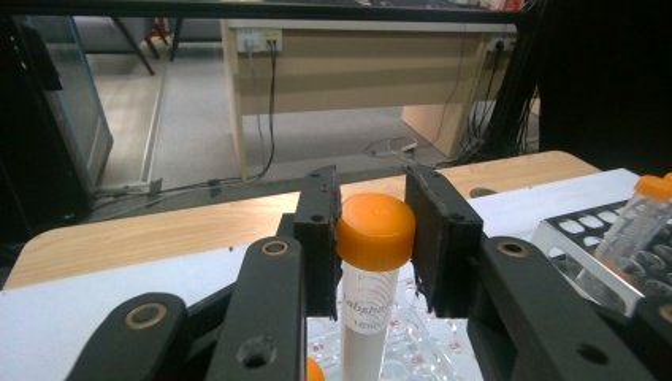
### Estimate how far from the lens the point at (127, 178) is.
About 5.3 ft from the camera.

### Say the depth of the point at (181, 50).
12.1 ft, roughly.

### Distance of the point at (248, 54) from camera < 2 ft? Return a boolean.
false

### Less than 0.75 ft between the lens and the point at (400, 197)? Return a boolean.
false

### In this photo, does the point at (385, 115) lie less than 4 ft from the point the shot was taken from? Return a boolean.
false

